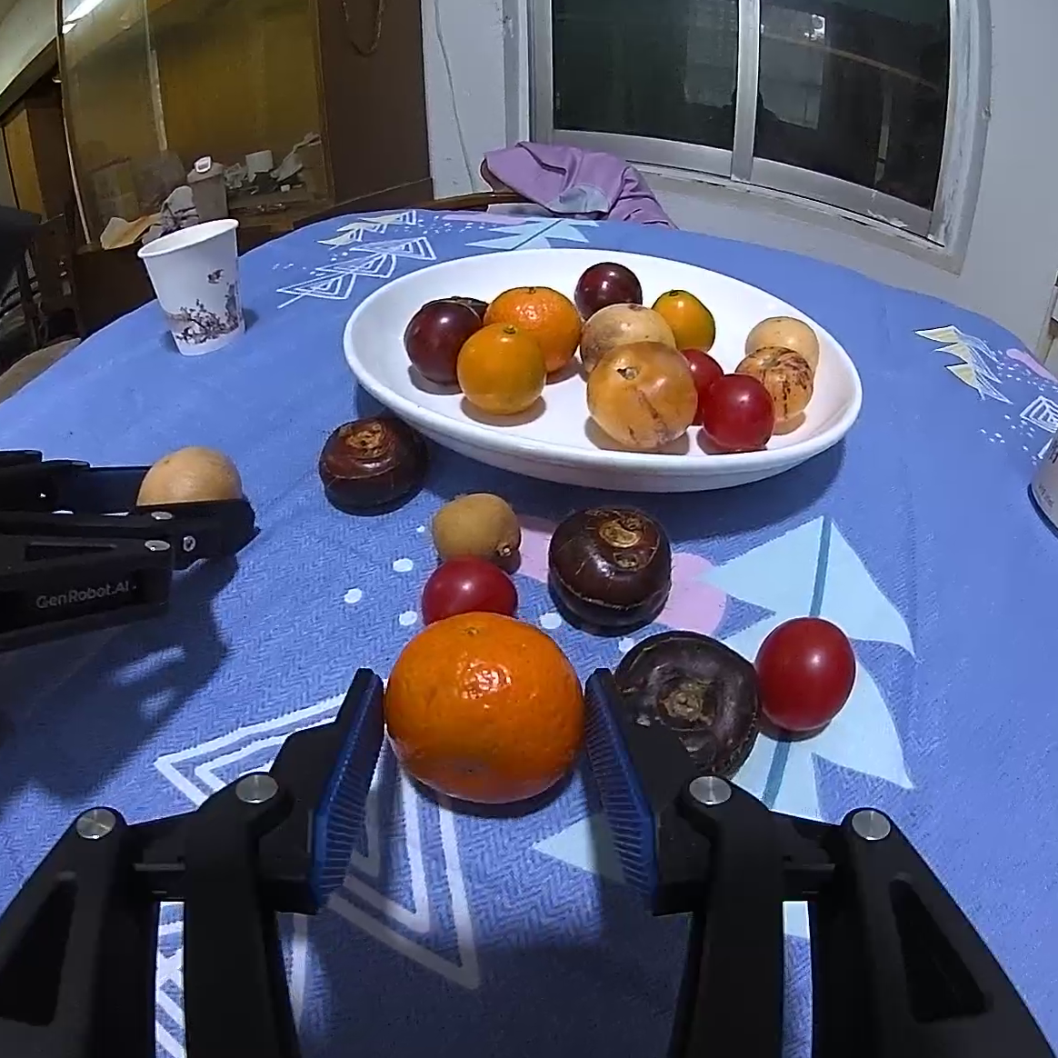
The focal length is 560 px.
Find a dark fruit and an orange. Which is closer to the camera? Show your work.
Dark fruit: at (687, 683), depth ≈ 12.9 cm
Orange: at (484, 699), depth ≈ 10.8 cm
Depths: 10.8 < 12.9
Closer: orange
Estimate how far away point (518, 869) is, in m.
0.117
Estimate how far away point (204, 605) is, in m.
0.179
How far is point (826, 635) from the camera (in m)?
0.129
